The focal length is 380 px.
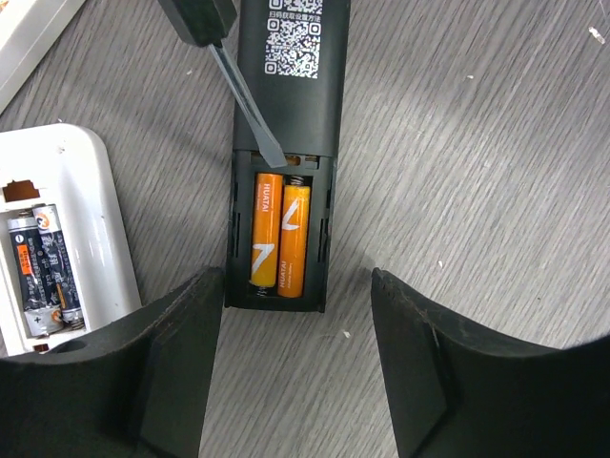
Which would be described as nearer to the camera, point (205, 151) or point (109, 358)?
point (109, 358)

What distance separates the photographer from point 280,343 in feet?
0.52

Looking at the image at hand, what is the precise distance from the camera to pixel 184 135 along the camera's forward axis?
0.15 metres

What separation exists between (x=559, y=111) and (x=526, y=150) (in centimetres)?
2.1

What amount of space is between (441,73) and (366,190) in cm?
5.5

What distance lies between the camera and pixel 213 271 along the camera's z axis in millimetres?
140

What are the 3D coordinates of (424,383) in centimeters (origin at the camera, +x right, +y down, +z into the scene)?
(2.8, 3.5, 8.6)

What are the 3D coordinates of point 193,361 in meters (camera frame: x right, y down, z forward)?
(-0.032, 0.037, 0.107)

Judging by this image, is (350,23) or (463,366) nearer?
(463,366)

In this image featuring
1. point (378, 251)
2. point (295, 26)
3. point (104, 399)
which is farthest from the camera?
point (378, 251)

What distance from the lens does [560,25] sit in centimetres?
14.9

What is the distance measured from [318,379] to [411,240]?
2.79 inches

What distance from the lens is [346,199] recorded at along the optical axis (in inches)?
6.01

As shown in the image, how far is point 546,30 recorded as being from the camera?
0.489 feet

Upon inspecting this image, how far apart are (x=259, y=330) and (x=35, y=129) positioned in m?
0.11

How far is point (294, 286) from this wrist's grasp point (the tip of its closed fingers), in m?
0.009

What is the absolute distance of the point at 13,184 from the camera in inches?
4.95

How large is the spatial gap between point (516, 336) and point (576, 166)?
0.08 m

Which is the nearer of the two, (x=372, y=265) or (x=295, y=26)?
(x=295, y=26)

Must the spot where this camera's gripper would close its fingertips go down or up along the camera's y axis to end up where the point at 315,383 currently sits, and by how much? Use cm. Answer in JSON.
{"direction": "down", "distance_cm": 4.7}

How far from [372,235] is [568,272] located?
8.8 cm

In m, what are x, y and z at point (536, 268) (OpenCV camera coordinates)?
(0.099, 0.016, 0.160)

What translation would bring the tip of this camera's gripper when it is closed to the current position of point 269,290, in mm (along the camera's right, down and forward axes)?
(-11, 4, -7)

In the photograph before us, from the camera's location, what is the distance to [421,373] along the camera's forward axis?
0.290 ft

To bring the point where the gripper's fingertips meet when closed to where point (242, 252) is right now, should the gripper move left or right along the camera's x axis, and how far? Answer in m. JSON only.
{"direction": "left", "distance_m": 0.020}

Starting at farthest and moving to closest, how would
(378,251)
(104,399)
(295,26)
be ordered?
(378,251) → (295,26) → (104,399)

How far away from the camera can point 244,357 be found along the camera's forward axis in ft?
0.52
